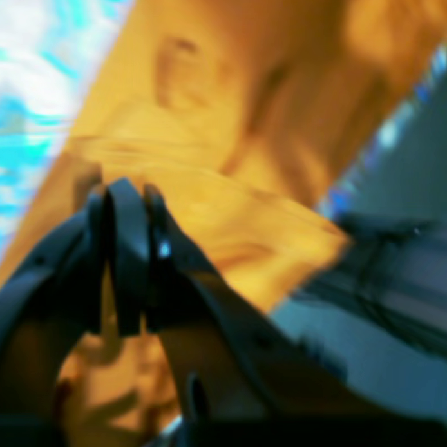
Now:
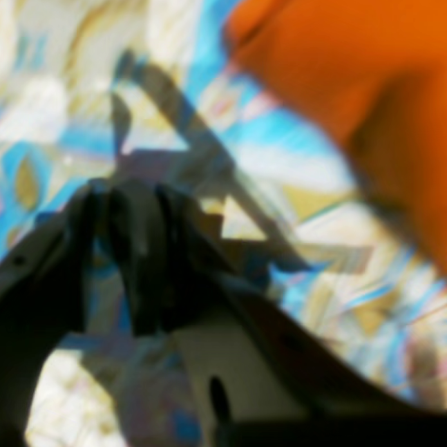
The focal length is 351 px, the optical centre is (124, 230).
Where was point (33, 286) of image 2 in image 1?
on the gripper
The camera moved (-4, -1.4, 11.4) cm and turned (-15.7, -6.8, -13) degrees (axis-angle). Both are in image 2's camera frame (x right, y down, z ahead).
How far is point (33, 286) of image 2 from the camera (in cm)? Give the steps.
In image 1: it moves with the camera, so can't triangulate
Depth by eye ~ 8.1 cm
